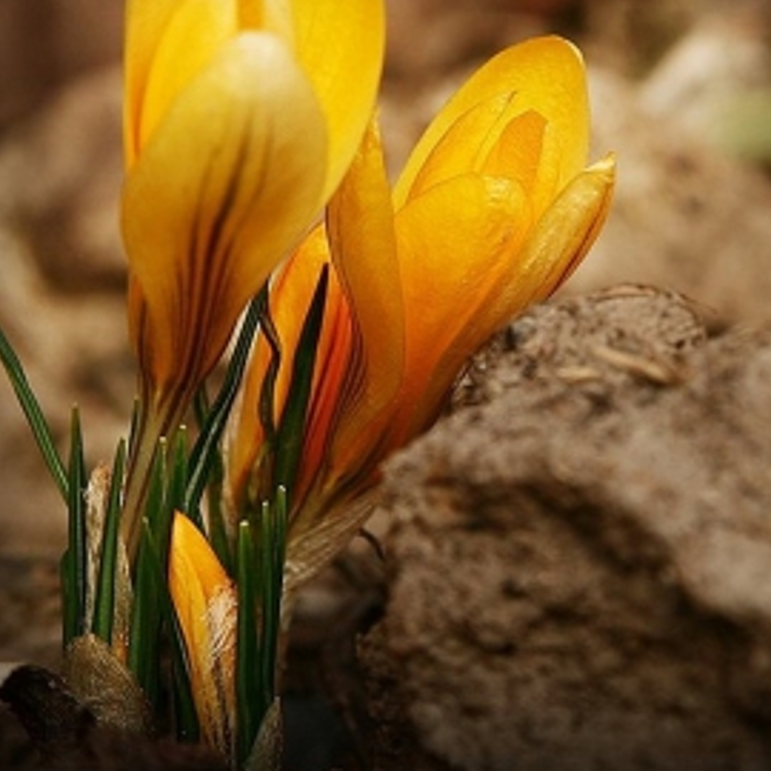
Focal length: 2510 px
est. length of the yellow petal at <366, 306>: 3.4 centimeters
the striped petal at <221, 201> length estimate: 3.4 centimeters
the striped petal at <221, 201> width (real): 1.7 centimeters
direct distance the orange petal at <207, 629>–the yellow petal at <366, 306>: 3.6 centimeters
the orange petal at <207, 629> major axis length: 2.5 centimeters
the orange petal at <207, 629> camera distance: 24.8 centimeters
